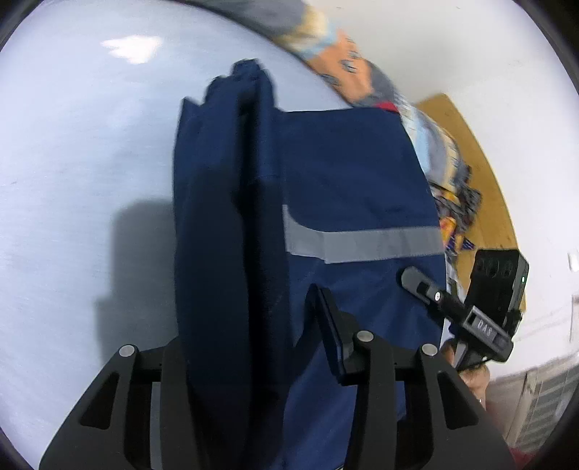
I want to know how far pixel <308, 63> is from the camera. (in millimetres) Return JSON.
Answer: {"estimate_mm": 397}
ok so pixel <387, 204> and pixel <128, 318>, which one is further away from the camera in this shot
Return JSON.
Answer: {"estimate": "pixel <387, 204>"}
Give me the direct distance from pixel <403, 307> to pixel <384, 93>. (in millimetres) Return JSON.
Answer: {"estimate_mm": 580}
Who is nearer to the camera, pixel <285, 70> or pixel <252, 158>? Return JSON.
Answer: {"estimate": "pixel <252, 158>"}
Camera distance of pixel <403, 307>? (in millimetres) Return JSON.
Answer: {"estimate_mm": 145}
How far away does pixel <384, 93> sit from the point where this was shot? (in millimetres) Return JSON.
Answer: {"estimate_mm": 464}
